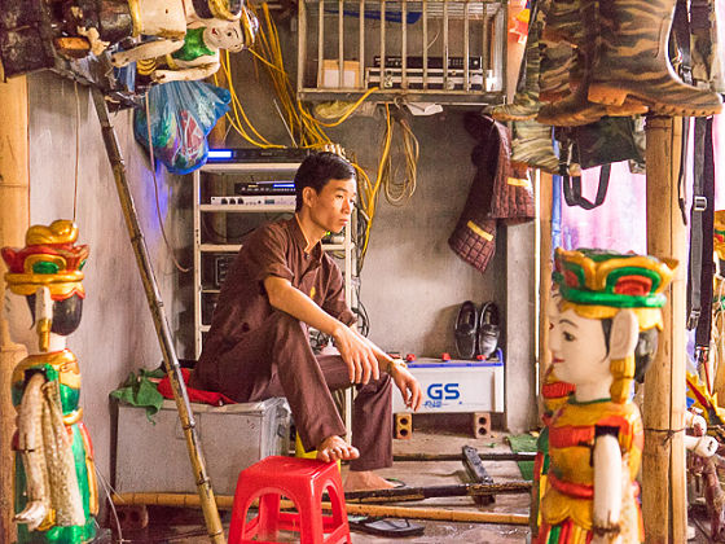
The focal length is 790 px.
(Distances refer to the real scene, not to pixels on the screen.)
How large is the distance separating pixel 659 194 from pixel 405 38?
2611mm

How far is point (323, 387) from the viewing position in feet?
8.93

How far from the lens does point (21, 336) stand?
1777 mm

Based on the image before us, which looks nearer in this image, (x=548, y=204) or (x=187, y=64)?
(x=187, y=64)

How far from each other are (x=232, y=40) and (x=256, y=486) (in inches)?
54.0

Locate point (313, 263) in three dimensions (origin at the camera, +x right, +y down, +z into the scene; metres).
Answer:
(-0.20, -0.03, 3.26)

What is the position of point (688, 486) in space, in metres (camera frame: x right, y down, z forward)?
(1.33, 0.88, 3.20)

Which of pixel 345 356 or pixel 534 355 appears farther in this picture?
pixel 534 355

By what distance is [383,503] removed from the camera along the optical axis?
3251mm

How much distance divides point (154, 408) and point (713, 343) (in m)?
2.59

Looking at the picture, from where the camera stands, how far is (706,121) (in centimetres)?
245

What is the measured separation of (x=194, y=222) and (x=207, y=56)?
189 cm

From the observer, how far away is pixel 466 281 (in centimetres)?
520

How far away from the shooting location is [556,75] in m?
2.43

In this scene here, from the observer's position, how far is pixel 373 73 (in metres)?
4.49

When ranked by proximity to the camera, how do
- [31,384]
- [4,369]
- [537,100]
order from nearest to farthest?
[31,384], [4,369], [537,100]

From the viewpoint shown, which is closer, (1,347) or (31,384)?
(31,384)

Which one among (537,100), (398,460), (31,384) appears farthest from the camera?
(398,460)

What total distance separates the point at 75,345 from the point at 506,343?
2.88 meters

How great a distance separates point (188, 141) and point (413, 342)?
2.11 m

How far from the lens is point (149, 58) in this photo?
8.28 feet

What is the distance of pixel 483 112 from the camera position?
4847mm

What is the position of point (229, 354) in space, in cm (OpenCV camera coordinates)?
(-51, 32, 304)
